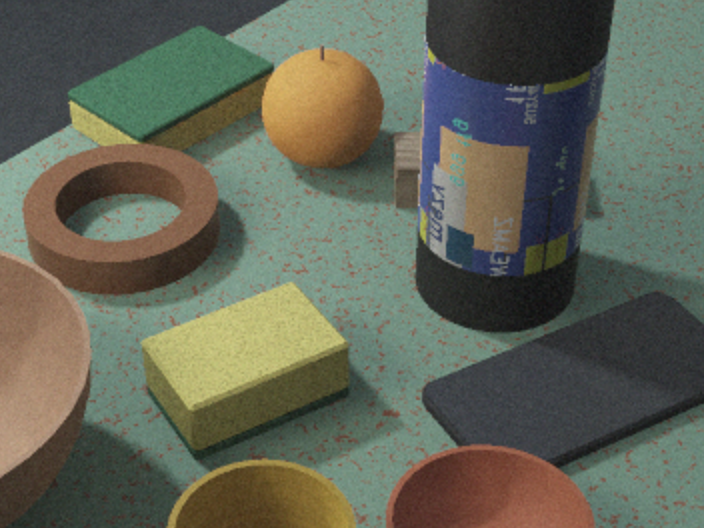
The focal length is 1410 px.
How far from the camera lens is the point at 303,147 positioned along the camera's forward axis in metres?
0.841

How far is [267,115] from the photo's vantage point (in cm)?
85.0

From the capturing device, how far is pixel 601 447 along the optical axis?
69.3cm

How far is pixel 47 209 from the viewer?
80.5 centimetres

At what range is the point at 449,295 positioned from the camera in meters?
0.757

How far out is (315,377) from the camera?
27.51 inches

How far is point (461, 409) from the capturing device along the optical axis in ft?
2.314

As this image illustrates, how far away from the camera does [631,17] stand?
3.330 ft
